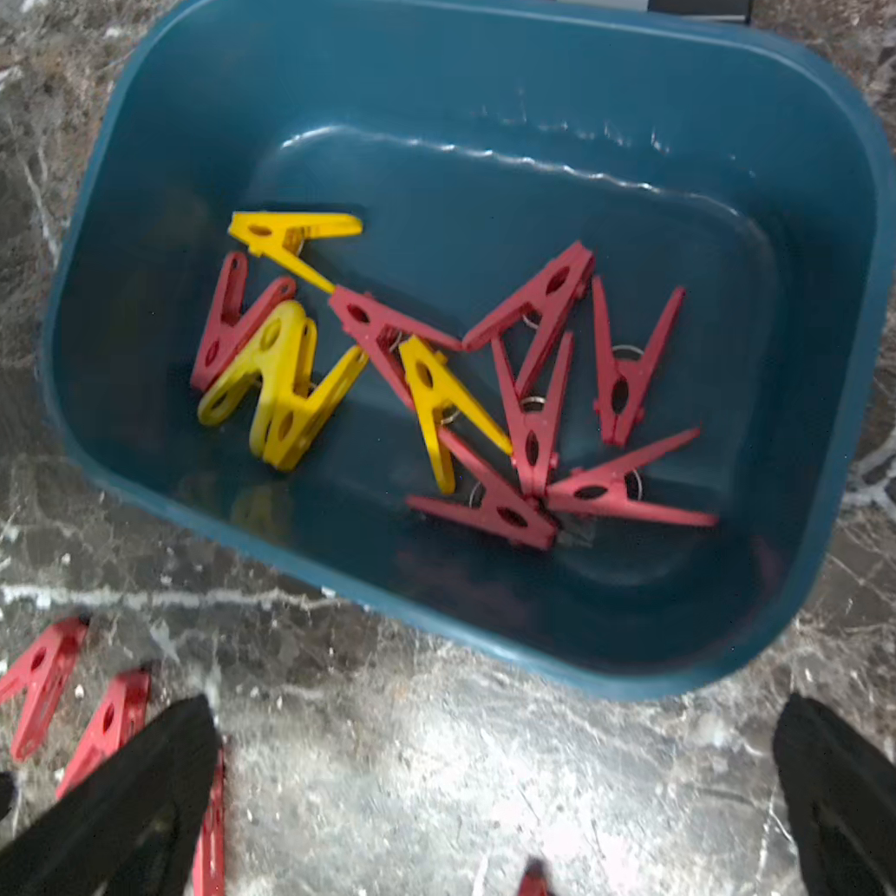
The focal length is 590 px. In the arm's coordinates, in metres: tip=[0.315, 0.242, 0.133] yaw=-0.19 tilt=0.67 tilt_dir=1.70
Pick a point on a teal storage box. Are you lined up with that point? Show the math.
Teal storage box: at (478, 81)
Where the gripper would land if lowered vertically: (546, 639)
Gap right in the image ≈ -0.023 m
Gap up in the image ≈ 0.164 m
Image right, in the arm's axes = (cos(yaw), sin(yaw)) = (cos(-0.19), sin(-0.19)) = (0.982, -0.189)
Image up, in the arm's axes = (-sin(yaw), cos(yaw)) = (0.189, 0.982)
Move = gap right × image right + gap up × image up = -0.023 × (0.982, -0.189) + 0.164 × (0.189, 0.982) = (0.008, 0.165) m
Target = tip + move = (0.315, 0.242) + (0.008, 0.165) = (0.323, 0.407) m
Length of the move = √(0.008² + 0.165²) = 0.165 m
Lined up (within 0.02 m)? 0.165 ≥ 0.02, so no
